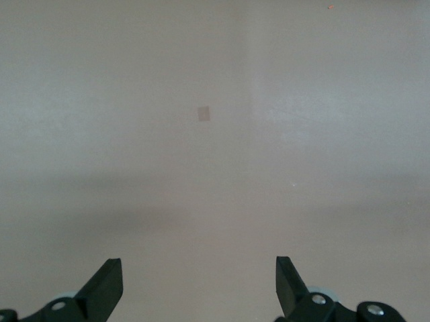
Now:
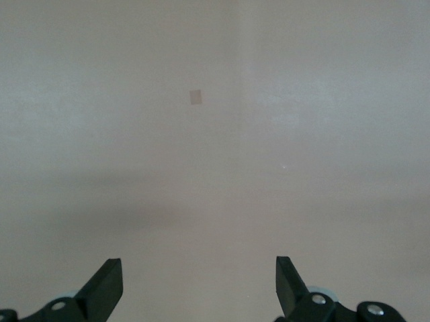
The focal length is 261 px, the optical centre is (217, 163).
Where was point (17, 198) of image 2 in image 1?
[19, 217]
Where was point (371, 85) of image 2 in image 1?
[382, 101]
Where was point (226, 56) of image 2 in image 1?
[235, 72]
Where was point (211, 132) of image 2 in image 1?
[219, 149]
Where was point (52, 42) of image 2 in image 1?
[57, 58]
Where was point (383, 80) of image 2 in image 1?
[395, 97]
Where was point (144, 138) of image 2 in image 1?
[150, 155]
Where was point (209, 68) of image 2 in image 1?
[217, 84]
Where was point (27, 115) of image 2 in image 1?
[31, 132]
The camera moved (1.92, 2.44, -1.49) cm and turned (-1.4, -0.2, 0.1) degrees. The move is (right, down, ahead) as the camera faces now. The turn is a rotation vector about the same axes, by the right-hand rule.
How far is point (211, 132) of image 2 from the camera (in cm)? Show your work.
Match in image 1: (219, 149)
Lens distortion: small
Without the rotation = (219, 149) rotated by (1.4, 0.2, -0.1) degrees = (220, 143)
Parallax in y = 143 - 132 = 11 px
Pixels from centre = 143 - 163 = -20 px
Depth = (focal length * move down - pixels from centre * move ahead) / parallax = (261 * 2.44 - (-20) * (-1.49)) / 11 = (636.84 - 29.8) / 11 = 607.04 / 11 = 55.2 cm
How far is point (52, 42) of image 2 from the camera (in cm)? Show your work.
Match in image 1: (57, 58)
Lens distortion: small
Without the rotation = (57, 58) rotated by (1.4, 0.2, -0.1) degrees = (56, 51)
Parallax in y = 51 - 42 = 9 px, too small to triangulate
Depth ~ 52.5 cm
